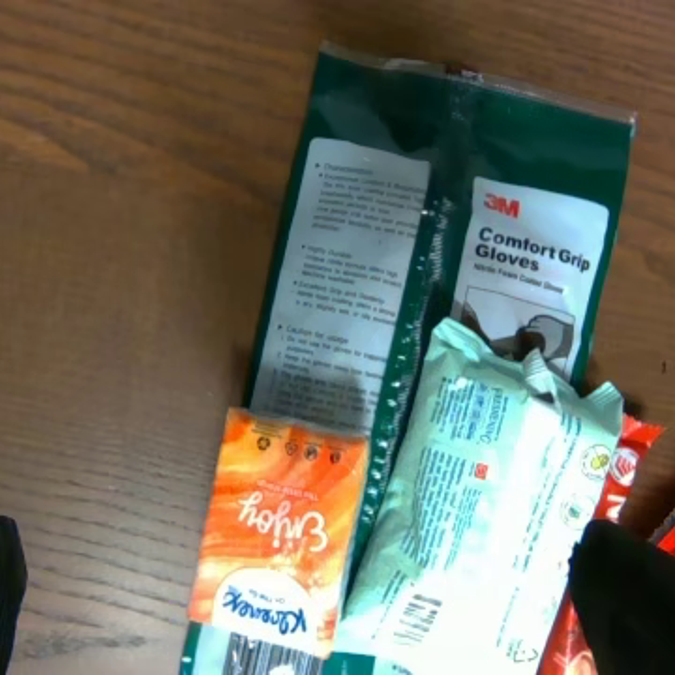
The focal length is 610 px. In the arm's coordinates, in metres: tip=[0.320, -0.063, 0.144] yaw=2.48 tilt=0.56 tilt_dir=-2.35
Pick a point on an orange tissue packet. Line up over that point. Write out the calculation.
Orange tissue packet: at (282, 514)
Where the gripper would land: (265, 470)
Error right in the image ≈ 0.005 m
Error up in the image ≈ -0.015 m
Image right, in the arm's axes = (cos(yaw), sin(yaw)) = (cos(2.48), sin(2.48)) = (-0.789, 0.614)
Image up, in the arm's axes = (-sin(yaw), cos(yaw)) = (-0.614, -0.789)
Move = error right · image right + error up · image up = 0.005 · (-0.789, 0.614) + (-0.015) · (-0.614, -0.789) = (0.005, 0.015) m
Goal = tip + move = (0.320, -0.063) + (0.005, 0.015) = (0.325, -0.048) m
Length of the move = √(0.005² + 0.015²) = 0.016 m
Lined up to begin with (within 0.02 m)? 0.016 < 0.02, so yes
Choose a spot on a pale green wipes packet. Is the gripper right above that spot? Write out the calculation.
Pale green wipes packet: at (507, 447)
Where the gripper would land: (265, 470)
Error right in the image ≈ 0.084 m
Error up in the image ≈ 0.008 m
Image right, in the arm's axes = (cos(yaw), sin(yaw)) = (cos(2.48), sin(2.48)) = (-0.789, 0.614)
Image up, in the arm's axes = (-sin(yaw), cos(yaw)) = (-0.614, -0.789)
Move = error right · image right + error up · image up = 0.084 · (-0.789, 0.614) + 0.008 · (-0.614, -0.789) = (-0.071, 0.045) m
Goal = tip + move = (0.320, -0.063) + (-0.071, 0.045) = (0.249, -0.018) m
Length of the move = √((-0.071)² + 0.045²) = 0.084 m
Lined up (within 0.02 m)? 0.084 ≥ 0.02, so no
